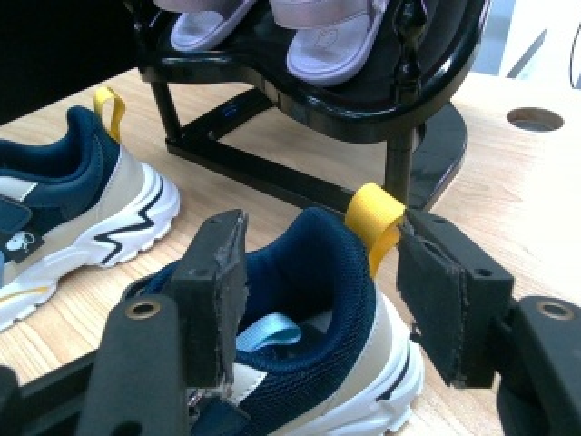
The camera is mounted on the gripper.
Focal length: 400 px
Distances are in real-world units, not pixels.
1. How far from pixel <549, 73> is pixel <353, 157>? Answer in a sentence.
Between pixel <353, 157> and pixel <549, 73>, the distance is 1865mm.
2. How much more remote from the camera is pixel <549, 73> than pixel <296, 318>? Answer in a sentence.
The additional distance from the camera to pixel <549, 73>, beyond pixel <296, 318>, is 1562mm.
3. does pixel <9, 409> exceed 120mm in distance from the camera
No.
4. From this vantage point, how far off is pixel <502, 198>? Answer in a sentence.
Relative to the camera, pixel <502, 198> sits at a depth of 307mm.
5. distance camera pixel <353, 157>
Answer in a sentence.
Looking through the camera, pixel <353, 157> is about 369mm away.
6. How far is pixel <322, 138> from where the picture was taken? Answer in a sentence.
The distance from the camera to pixel <322, 138> comes out to 398mm.
